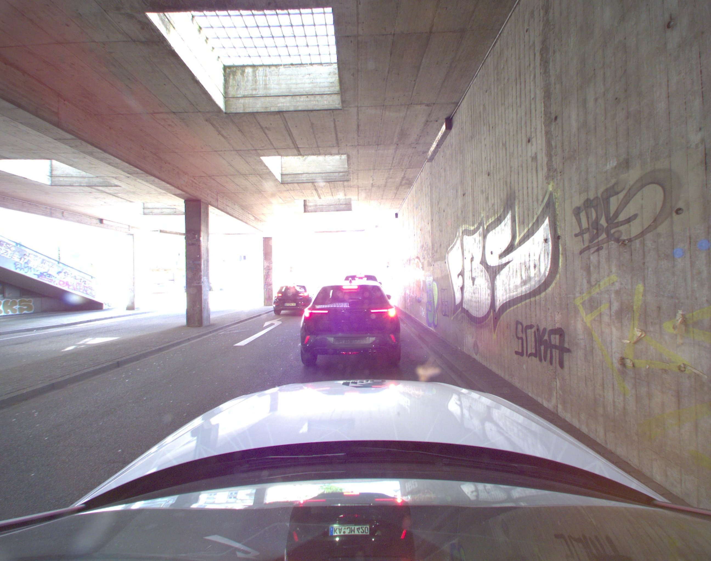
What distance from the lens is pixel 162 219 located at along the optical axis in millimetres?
13548

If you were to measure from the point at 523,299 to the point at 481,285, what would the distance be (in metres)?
1.11

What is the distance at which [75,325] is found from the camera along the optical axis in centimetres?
1081

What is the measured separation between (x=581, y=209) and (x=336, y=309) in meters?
3.29

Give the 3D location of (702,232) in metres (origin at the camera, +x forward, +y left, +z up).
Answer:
(1.59, -2.04, 0.27)

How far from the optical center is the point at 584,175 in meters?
2.40

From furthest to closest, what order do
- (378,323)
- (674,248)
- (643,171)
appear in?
1. (378,323)
2. (643,171)
3. (674,248)

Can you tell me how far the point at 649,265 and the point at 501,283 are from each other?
6.45 ft

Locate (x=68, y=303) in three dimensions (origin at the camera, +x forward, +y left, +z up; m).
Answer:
(15.35, 16.86, -1.43)

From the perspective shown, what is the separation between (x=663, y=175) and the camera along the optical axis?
1.80 meters

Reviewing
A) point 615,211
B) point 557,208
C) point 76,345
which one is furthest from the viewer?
point 76,345

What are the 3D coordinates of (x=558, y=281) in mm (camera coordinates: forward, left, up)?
(2748, -2040, -27)

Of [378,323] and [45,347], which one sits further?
[45,347]

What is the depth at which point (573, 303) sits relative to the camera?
254 centimetres

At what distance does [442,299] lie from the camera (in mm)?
6565

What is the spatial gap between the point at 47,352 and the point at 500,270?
9.50 metres

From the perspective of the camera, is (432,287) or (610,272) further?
(432,287)

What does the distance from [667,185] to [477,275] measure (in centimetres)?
290

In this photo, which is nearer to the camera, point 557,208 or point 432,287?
point 557,208

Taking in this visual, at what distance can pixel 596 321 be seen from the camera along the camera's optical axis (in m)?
2.31

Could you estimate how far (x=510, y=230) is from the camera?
3.58m

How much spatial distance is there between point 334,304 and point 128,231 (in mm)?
17090

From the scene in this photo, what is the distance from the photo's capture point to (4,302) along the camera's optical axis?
12588mm
